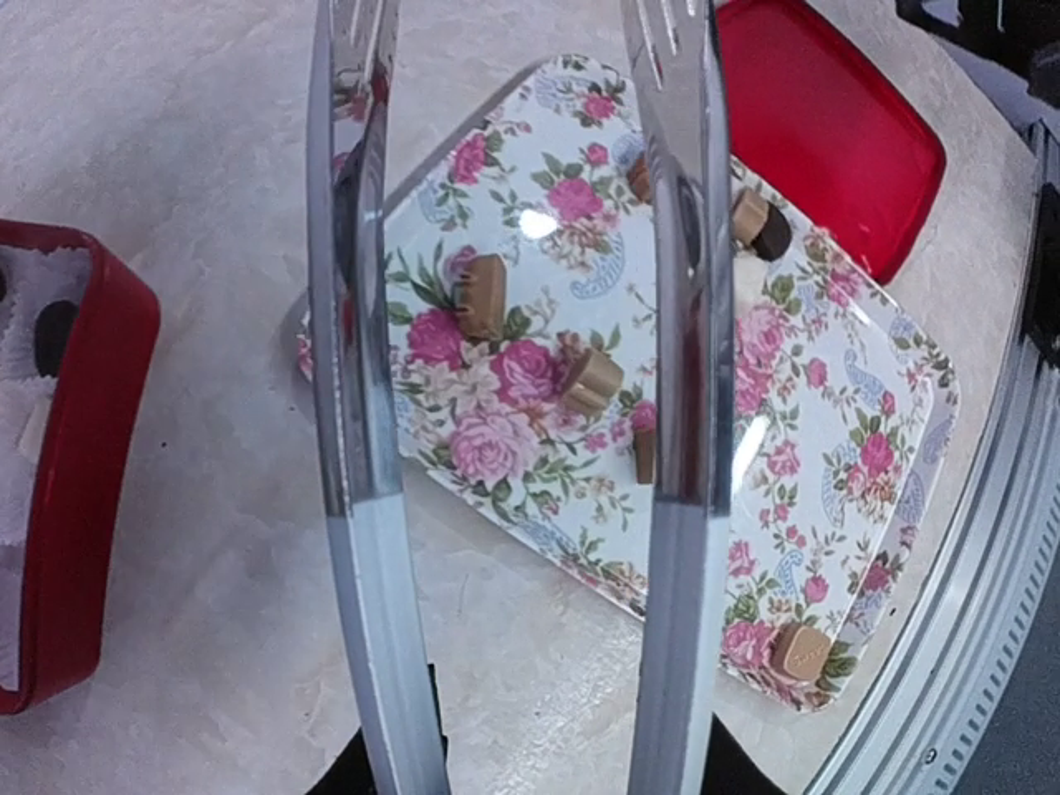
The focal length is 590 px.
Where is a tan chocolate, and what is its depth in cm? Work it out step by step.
Pixel: (484, 282)
Endpoints: (480, 257), (480, 338)
Size in the image = 338 - 257 = 81 px
True size ≈ 3.2 cm
Distance from the camera = focal length · true size / size in the image = 590 · 3.2 / 81 = 23.3 cm
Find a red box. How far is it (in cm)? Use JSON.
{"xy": [116, 330], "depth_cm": 17.9}
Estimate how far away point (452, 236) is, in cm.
24.6
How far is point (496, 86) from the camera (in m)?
0.269
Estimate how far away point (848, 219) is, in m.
0.298
